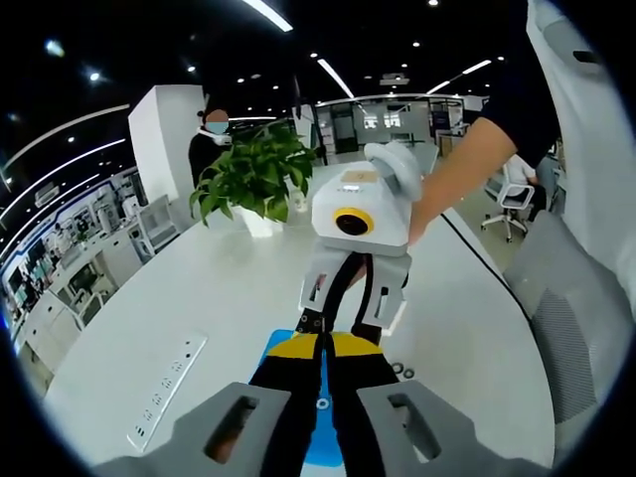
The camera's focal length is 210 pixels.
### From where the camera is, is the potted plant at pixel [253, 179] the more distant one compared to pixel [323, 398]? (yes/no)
Yes

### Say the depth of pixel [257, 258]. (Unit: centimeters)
Approx. 54.7 centimeters

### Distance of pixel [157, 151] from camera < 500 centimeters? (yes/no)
Yes

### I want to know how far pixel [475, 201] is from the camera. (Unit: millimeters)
Approx. 2345 millimeters

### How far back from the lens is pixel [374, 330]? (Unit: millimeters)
Approx. 144 millimeters

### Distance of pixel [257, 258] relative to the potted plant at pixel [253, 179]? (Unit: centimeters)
Approx. 21.2 centimeters

